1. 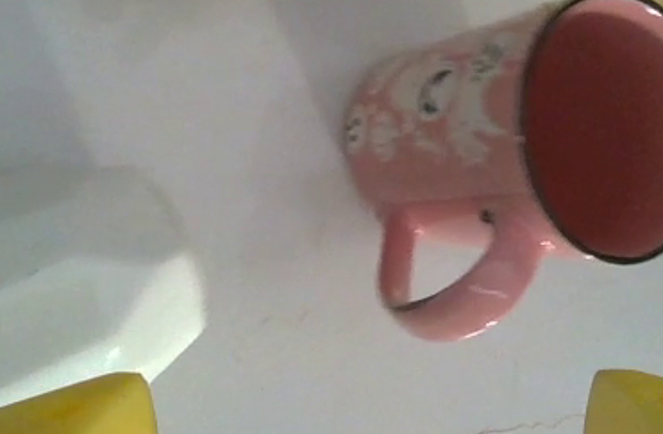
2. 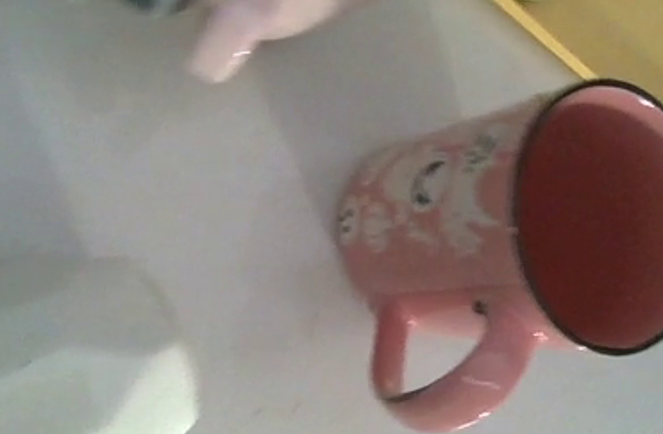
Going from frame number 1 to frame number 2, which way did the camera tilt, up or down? up
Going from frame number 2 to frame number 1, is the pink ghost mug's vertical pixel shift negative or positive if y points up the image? positive
